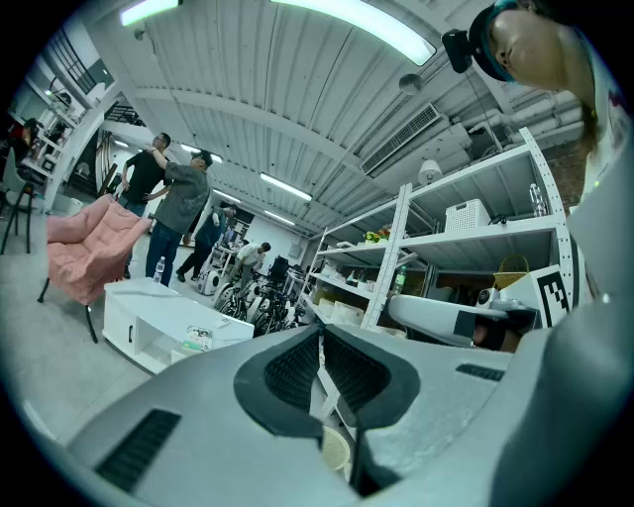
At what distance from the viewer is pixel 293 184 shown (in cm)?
363.8

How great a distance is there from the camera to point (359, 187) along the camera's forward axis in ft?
9.262

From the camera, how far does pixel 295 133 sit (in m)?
1.837

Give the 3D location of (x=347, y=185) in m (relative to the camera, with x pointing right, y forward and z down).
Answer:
(0.599, 2.908, -1.365)

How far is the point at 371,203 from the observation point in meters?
3.161

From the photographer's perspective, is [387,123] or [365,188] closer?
[387,123]

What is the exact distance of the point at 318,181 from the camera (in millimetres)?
3133

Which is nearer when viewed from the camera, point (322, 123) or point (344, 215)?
point (322, 123)

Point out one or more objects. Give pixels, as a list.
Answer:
- pink sofa chair (95,247)
- table (139,309)

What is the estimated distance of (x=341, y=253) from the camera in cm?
211.9

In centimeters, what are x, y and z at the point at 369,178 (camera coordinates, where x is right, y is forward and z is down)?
(79.2, 213.3, -114.0)

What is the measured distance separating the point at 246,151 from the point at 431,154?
11.241 feet

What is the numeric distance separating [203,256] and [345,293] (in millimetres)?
2626

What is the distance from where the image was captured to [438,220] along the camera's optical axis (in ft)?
3.970

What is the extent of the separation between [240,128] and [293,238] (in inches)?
166.78

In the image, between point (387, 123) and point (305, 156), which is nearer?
point (387, 123)

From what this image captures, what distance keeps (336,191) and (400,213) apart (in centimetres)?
245.2

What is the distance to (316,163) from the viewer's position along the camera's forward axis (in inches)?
101.75
